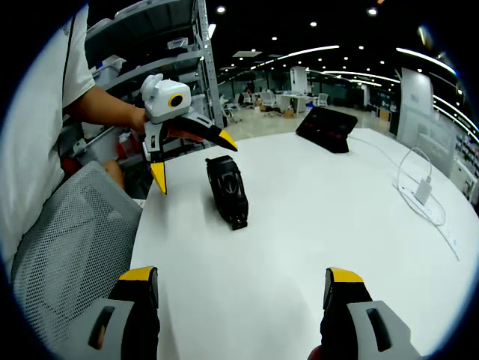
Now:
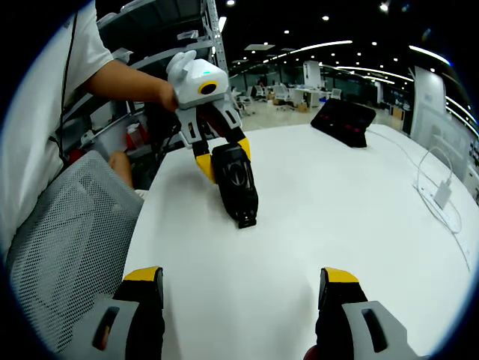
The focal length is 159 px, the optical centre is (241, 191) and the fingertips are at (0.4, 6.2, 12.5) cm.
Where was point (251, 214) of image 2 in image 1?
[243, 217]
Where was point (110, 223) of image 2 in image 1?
[111, 231]
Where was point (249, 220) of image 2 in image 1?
[241, 223]
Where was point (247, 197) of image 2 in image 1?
[239, 203]
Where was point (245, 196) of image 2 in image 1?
[237, 202]
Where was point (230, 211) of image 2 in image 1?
[224, 216]
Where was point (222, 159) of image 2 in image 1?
[217, 170]
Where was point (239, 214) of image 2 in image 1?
[233, 218]
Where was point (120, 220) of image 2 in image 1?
[121, 228]
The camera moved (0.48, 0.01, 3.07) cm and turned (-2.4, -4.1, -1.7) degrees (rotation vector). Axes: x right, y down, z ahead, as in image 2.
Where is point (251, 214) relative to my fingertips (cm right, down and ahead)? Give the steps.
Same point in image 1: (243, 217)
Lens distortion: small
Corrected for the turn = (243, 217) rotated by (2.4, 4.1, 1.7) degrees = (254, 210)
Shift in y = 210 - 214 = -4 px, too small to triangulate
Depth by eye: about 20.1 cm
Right of the camera = (x - centre x) * depth / focal length = (251 - 241) * 20.1 / 159 = 1.3 cm
Down from the camera = (y - centre y) * depth / focal length = (214 - 191) * 20.1 / 159 = 2.9 cm
From the fingertips = (right, down, depth) - fingertips = (1.3, 2.9, 20.1) - (0.4, 6.2, 12.5) = (0.9, -3.3, 7.6) cm
Would closing now pinch that exact spot? no
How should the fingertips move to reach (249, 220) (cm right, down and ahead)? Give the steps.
Same point in image 1: (241, 223)
Lens distortion: small
Corrected for the turn = (241, 223) rotated by (2.4, 4.1, 1.7) degrees = (252, 216)
Shift in y = 216 - 220 = -4 px, too small to triangulate
Depth by eye: about 20.0 cm
Right of the camera: about 1.0 cm
Down from the camera: about 3.8 cm
From the fingertips = (right, down, depth) - fingertips = (1.0, 3.8, 20.0) - (0.4, 6.2, 12.5) = (0.6, -2.4, 7.5) cm
Would closing now pinch that exact spot? no
